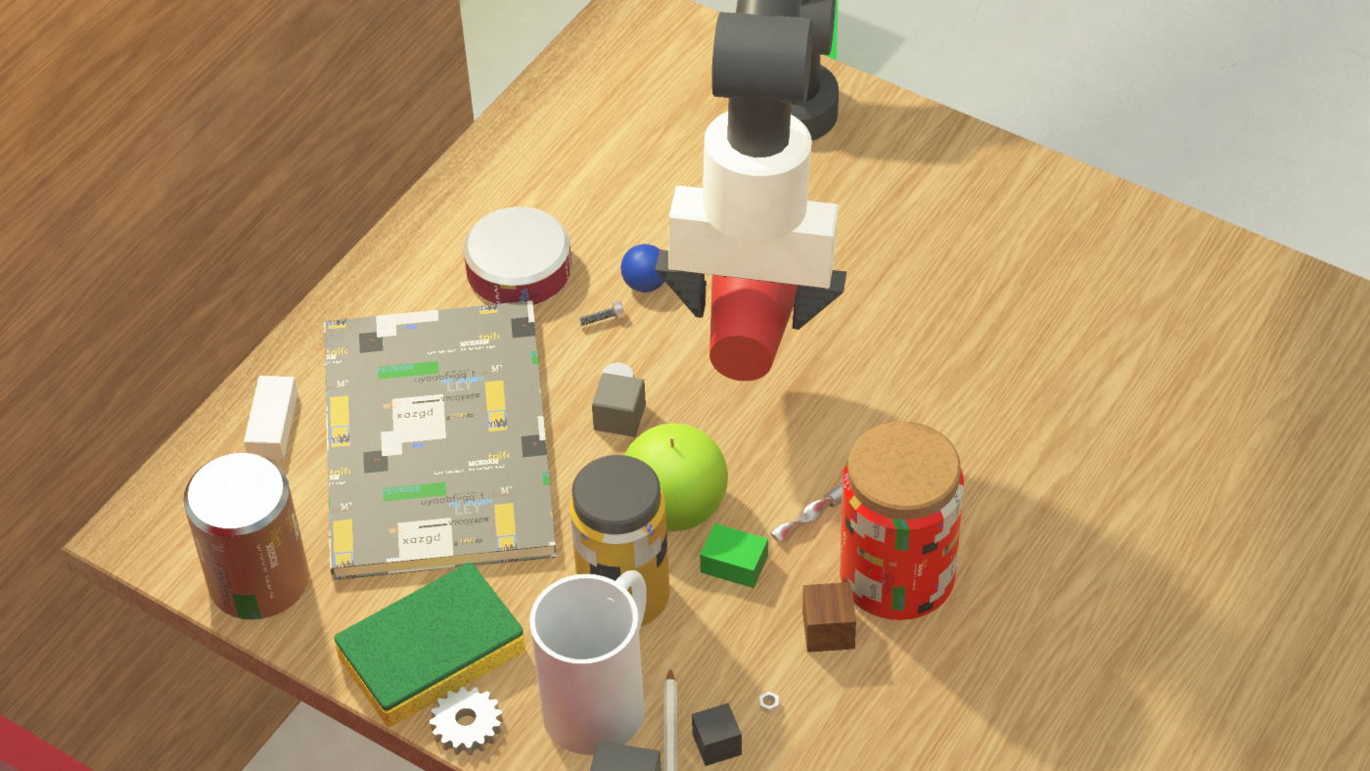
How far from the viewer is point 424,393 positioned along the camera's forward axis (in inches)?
78.67

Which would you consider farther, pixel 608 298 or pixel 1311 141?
pixel 1311 141

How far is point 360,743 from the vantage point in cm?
280.1

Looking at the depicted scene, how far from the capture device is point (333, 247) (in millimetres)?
2497

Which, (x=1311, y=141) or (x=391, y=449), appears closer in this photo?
(x=391, y=449)

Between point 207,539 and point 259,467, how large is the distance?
0.208 feet

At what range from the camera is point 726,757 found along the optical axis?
179.8 cm

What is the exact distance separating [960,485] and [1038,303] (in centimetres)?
30.7

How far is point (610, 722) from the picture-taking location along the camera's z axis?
5.836 feet

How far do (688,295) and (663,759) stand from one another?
346 mm

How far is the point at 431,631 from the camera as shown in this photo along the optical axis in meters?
1.842

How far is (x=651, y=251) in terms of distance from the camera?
6.744ft

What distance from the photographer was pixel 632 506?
1.780 m

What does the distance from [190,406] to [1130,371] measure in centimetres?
88.6

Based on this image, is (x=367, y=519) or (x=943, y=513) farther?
(x=367, y=519)

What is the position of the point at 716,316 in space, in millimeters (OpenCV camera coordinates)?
(23, -51, 1916)

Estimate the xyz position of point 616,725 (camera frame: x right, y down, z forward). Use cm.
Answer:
(-4.7, 23.4, 178.6)

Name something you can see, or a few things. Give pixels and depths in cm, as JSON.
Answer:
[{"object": "cup", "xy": [748, 325], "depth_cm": 189.6}, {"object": "can", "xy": [247, 535], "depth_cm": 180.5}]
